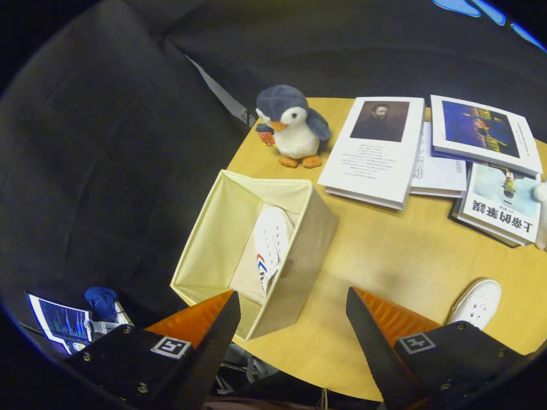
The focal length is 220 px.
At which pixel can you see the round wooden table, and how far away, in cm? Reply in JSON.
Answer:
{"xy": [405, 253], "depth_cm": 33.4}

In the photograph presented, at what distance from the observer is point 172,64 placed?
670mm

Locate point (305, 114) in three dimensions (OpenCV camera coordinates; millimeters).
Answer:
(59, -202, 386)

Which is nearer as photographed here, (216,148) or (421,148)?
(421,148)

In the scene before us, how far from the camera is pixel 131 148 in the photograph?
734 millimetres

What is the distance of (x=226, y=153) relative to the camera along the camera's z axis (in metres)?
1.09

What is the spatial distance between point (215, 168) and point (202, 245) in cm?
75.8

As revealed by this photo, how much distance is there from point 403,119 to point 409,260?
12.30 inches

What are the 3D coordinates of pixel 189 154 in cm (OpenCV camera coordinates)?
(-39.7, -26.8, 94.7)

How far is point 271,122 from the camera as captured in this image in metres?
0.40

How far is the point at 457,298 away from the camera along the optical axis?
24.2 centimetres

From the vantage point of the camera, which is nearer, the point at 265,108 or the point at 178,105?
the point at 265,108

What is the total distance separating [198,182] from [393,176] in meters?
0.92

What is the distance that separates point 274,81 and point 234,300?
2.672ft

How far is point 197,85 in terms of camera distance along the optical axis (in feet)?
2.69

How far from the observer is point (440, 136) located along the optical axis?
11.05 inches

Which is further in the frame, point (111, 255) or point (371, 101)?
point (111, 255)

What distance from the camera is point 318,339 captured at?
335 millimetres
